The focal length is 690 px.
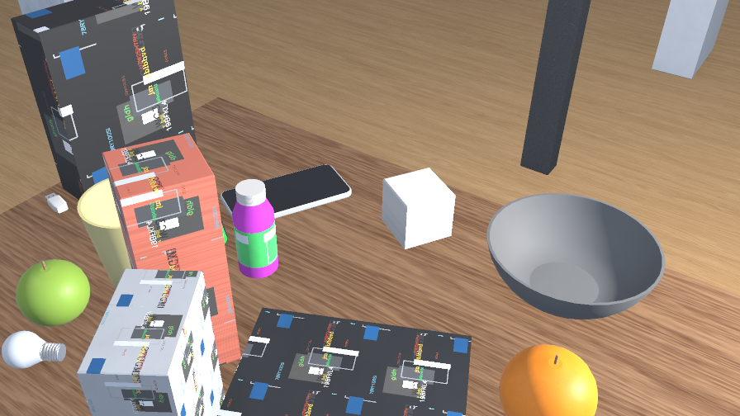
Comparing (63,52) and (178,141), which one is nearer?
(178,141)

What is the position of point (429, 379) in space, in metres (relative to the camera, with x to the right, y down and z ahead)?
(0.053, 0.152, 0.614)

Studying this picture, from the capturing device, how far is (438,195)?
77.5 centimetres

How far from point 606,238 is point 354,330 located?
30.9cm

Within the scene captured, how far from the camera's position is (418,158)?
255.0cm

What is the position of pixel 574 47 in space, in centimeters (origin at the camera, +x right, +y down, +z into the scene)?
(64.4, -50.6, 218.3)

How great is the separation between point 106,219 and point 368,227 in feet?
0.957

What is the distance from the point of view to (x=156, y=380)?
451 mm

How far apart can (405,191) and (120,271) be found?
0.312 metres

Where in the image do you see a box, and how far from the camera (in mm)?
(154,349), 464 mm

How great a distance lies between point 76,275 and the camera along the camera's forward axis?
26.62 inches

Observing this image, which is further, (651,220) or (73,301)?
(651,220)

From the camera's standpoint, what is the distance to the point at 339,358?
63.2cm

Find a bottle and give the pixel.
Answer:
(254, 230)

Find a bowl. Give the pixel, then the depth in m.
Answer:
(574, 255), 0.778 m

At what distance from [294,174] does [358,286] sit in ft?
0.716

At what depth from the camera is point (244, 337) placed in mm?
683

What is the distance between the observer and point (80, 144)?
2.639ft

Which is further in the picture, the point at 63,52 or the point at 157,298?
the point at 63,52

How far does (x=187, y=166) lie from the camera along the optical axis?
0.543 m

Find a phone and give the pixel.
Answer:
(298,191)
